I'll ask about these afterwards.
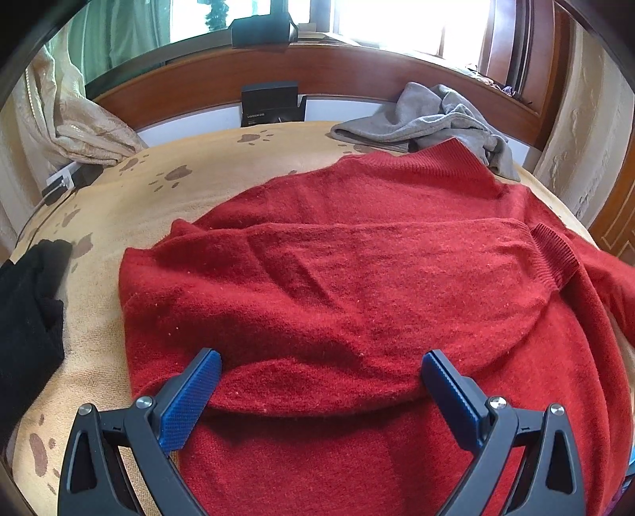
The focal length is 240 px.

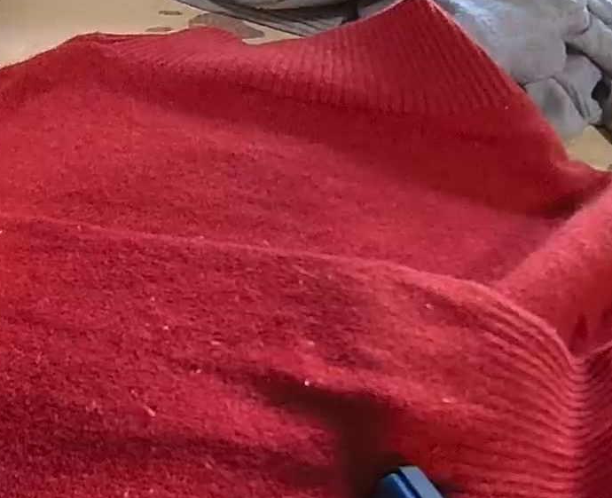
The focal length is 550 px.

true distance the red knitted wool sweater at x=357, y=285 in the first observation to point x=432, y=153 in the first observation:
22.9 centimetres
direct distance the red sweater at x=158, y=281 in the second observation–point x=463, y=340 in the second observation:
7.6 centimetres
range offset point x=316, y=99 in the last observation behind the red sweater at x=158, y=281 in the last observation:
7.3 centimetres
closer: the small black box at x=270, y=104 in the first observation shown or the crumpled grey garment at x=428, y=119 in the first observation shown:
the crumpled grey garment
